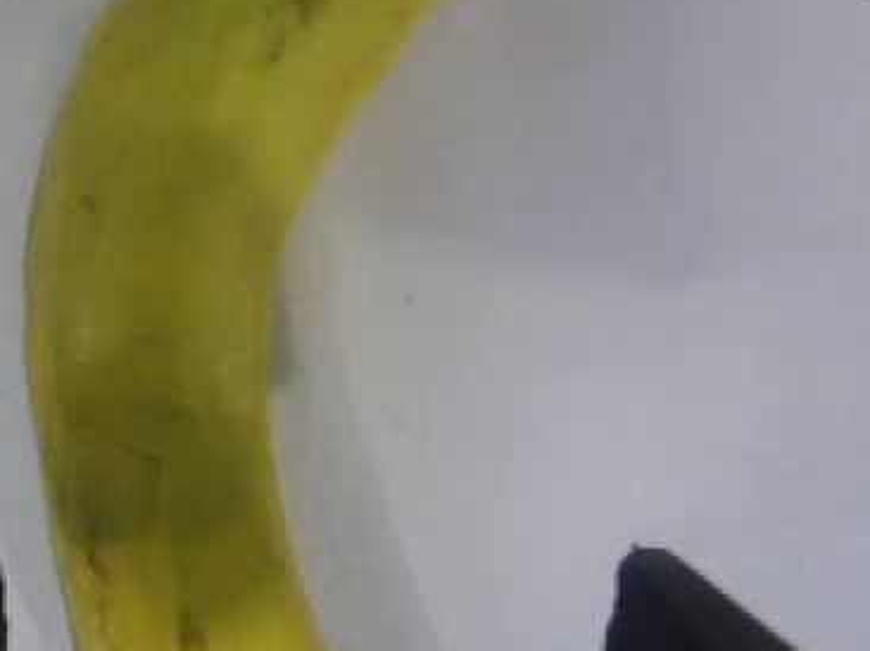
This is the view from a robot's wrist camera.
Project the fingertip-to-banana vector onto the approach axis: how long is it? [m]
0.039 meters

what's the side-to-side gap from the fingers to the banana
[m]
Left: 0.009 meters

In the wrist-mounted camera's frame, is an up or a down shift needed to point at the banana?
Up

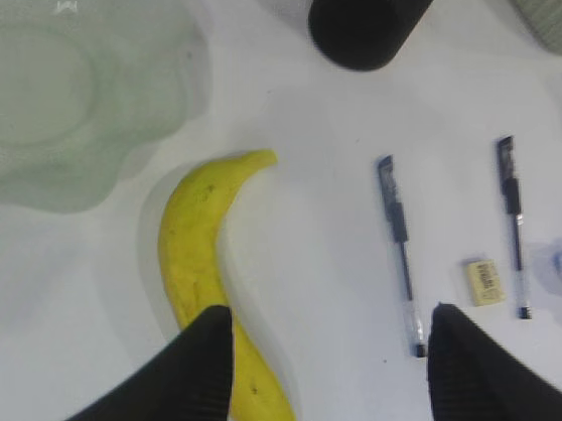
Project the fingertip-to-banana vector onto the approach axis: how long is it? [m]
0.181 meters

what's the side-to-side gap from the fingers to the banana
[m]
Left: 0.076 meters

